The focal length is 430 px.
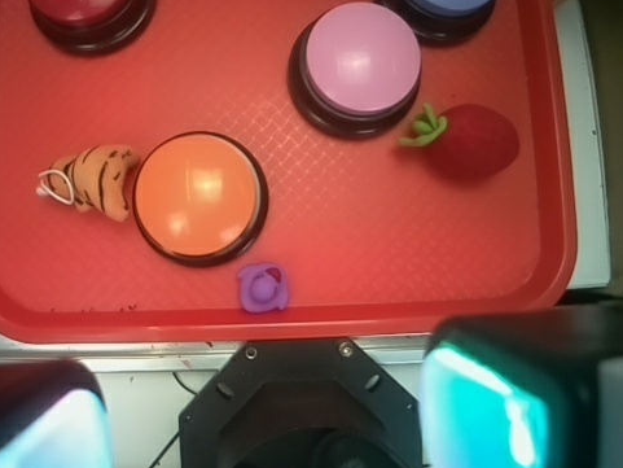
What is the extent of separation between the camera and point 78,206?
239 mm

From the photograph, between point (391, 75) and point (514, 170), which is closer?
point (391, 75)

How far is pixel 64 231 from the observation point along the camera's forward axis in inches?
10.51

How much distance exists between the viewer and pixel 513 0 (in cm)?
31.5

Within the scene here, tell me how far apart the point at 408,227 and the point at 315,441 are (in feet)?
0.49

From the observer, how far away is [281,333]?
268 mm

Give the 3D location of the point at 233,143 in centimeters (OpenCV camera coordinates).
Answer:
(-4.7, -5.5, 25.7)

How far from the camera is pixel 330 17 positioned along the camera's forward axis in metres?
0.26

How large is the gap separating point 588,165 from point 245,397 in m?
0.29

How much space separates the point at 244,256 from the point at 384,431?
0.14 meters

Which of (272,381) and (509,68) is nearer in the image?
(272,381)

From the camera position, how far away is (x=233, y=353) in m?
0.28

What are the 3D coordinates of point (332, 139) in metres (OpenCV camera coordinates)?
(0.014, -0.064, 0.291)

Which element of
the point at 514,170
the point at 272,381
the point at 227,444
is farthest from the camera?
the point at 514,170

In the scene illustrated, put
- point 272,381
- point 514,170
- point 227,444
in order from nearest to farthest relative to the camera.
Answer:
point 227,444 < point 272,381 < point 514,170

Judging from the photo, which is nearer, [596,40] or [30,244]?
[30,244]

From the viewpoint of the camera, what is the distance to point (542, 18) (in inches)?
12.07

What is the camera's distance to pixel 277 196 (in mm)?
285

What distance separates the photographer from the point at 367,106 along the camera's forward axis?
25.9cm

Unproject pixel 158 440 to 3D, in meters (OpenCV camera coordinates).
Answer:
(-0.100, 0.137, 0.271)

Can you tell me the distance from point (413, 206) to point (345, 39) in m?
0.12

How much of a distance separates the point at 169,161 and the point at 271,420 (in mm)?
155

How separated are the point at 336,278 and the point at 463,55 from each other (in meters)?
0.18
